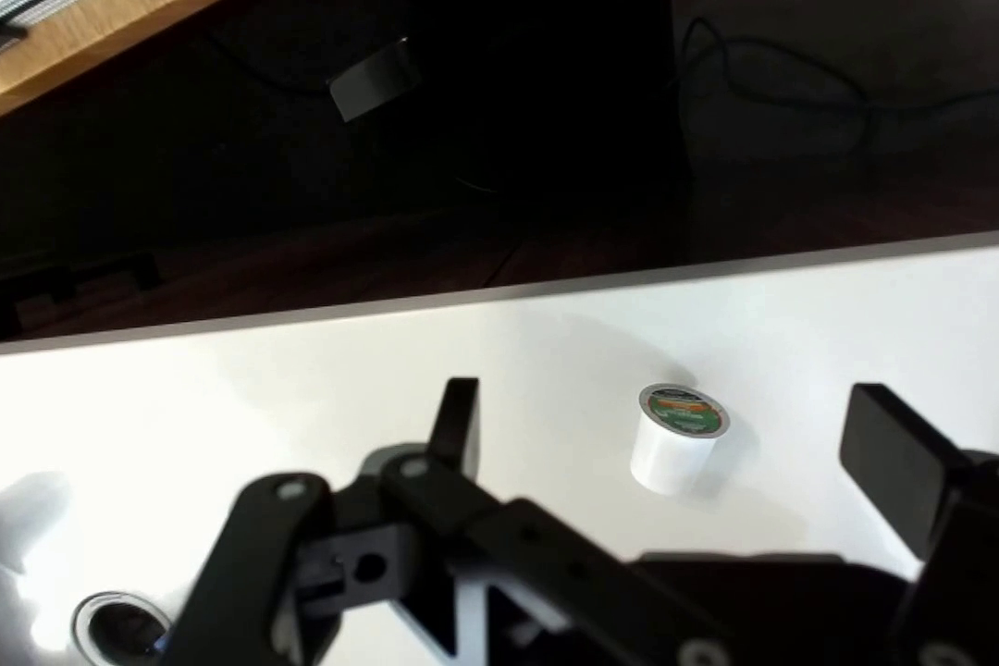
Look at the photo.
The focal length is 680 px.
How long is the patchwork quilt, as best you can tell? not in this picture
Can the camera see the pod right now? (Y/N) Y
